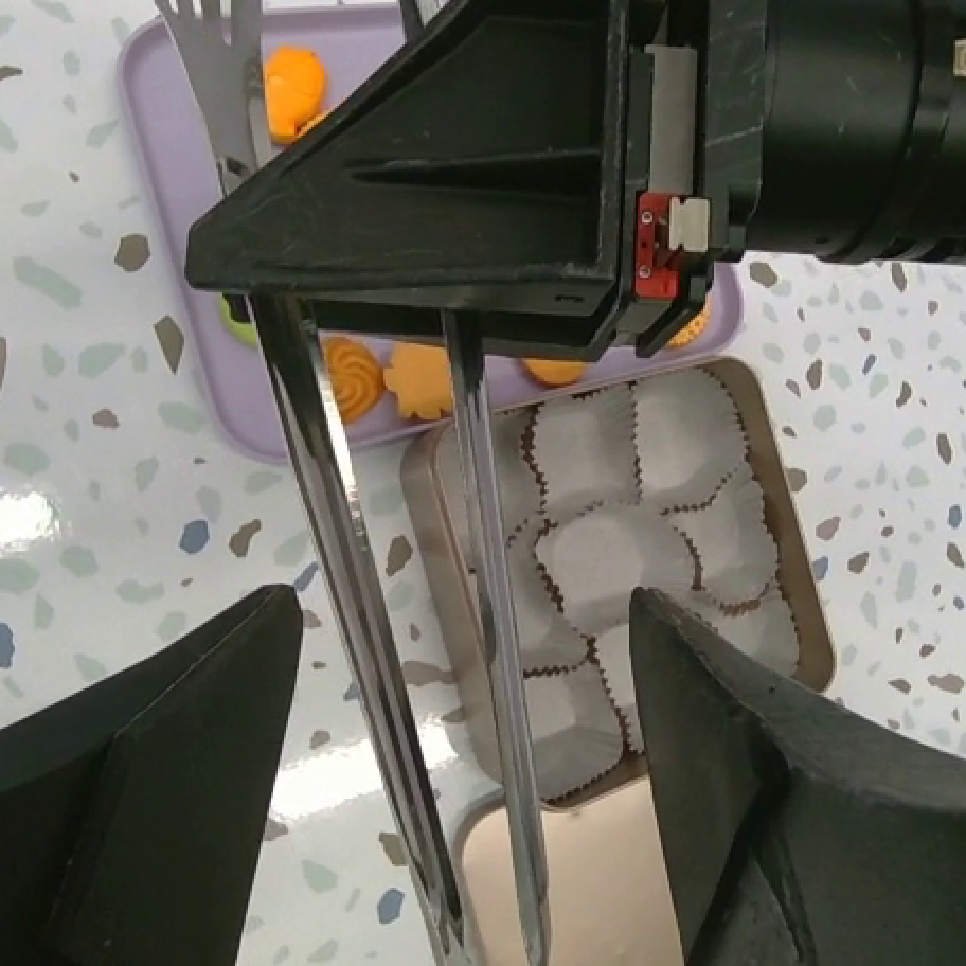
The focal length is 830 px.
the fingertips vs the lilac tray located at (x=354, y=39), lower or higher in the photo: Lower.
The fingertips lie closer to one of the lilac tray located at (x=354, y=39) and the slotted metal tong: the slotted metal tong.
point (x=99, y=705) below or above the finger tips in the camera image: Below.
